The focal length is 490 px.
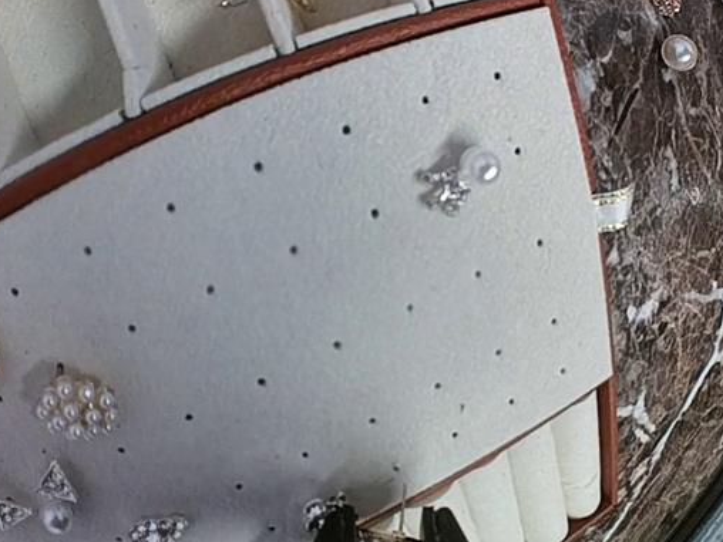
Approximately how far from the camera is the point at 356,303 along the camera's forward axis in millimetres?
82

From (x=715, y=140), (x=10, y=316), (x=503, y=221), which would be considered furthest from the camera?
(x=715, y=140)

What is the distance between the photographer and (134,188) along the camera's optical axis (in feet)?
0.214

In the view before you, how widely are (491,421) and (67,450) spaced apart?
85 millimetres

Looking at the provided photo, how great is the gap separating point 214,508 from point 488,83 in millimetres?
94

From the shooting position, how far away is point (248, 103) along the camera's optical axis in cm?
6.7

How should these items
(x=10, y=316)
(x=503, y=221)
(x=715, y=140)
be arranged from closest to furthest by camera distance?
(x=10, y=316) < (x=503, y=221) < (x=715, y=140)

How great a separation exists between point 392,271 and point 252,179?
0.028 meters

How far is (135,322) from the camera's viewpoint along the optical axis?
0.232ft

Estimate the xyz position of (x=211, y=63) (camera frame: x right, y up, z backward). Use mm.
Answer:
(-28, 39, -83)

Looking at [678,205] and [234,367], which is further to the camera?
[678,205]

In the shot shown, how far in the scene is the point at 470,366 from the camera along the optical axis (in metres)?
0.094

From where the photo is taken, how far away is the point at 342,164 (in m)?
0.075

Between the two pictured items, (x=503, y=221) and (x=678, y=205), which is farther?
(x=678, y=205)

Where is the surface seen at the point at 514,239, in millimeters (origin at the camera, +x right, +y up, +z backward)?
(29, 6, -88)

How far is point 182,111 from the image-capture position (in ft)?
0.214

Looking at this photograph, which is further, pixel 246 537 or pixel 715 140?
pixel 715 140

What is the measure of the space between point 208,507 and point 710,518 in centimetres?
32.7

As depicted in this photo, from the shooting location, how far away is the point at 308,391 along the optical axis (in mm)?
84

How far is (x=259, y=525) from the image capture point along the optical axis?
89mm

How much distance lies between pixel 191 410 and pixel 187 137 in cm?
4.5

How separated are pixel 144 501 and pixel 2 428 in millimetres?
30

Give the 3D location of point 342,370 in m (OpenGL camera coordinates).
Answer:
(-0.003, -0.018, -0.085)
